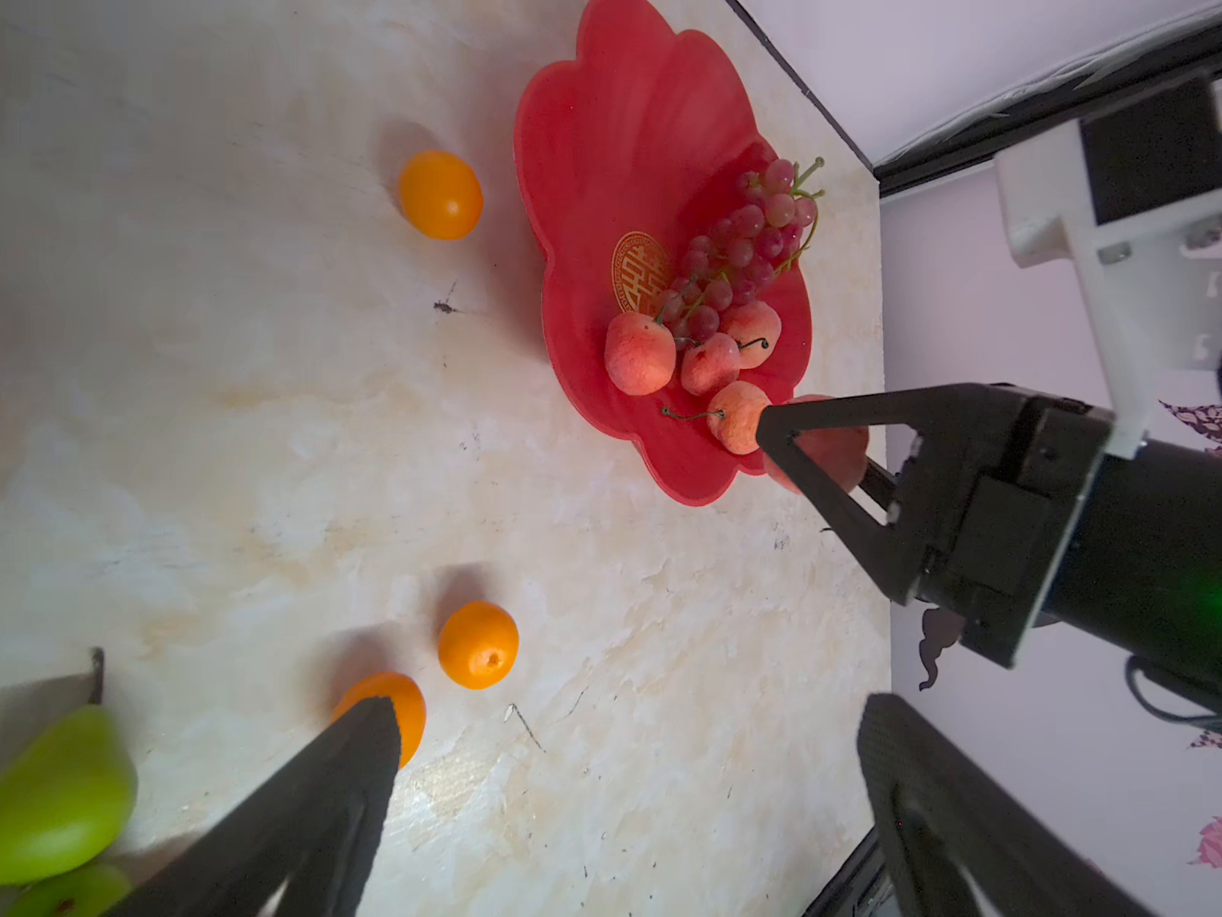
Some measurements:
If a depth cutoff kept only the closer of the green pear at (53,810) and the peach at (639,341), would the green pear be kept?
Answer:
Yes.
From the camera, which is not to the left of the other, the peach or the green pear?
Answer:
The peach.
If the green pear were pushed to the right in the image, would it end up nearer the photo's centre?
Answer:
Yes.
